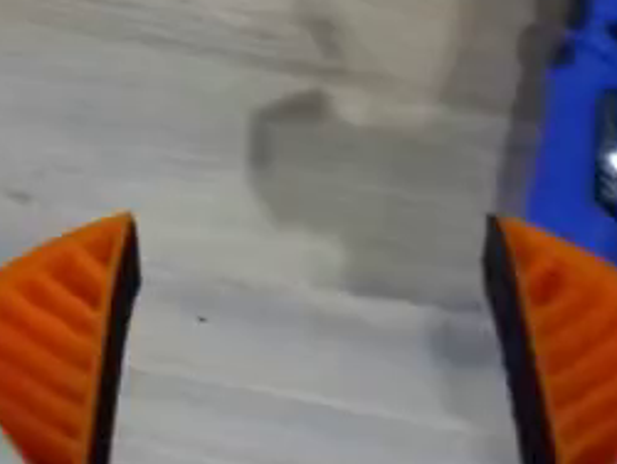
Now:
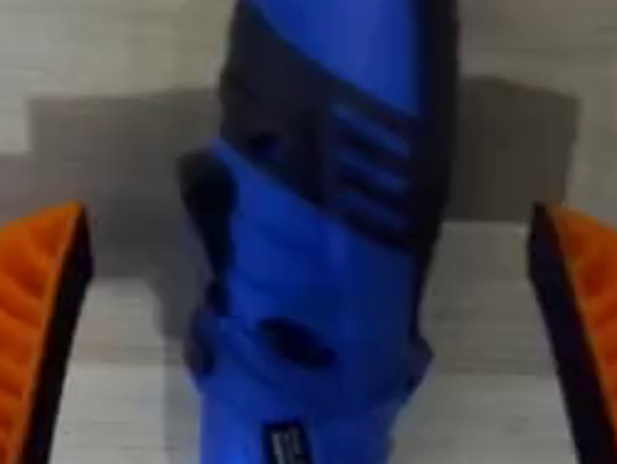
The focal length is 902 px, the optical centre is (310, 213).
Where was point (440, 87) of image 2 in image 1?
out of view
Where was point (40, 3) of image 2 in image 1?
out of view
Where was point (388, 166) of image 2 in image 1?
out of view
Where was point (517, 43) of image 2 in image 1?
out of view
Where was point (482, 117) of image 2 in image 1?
out of view
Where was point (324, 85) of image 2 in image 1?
out of view
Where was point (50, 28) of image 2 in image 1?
out of view
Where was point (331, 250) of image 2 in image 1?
out of view
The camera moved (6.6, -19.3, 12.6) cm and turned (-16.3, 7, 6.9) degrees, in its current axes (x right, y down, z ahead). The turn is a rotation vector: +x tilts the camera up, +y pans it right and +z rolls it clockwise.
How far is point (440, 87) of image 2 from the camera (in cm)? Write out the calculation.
Match in image 1: out of view, so can't triangulate
Depth by eye: about 16.3 cm
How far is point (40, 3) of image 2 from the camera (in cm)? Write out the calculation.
Match in image 1: out of view, so can't triangulate
Depth by eye: about 18.1 cm
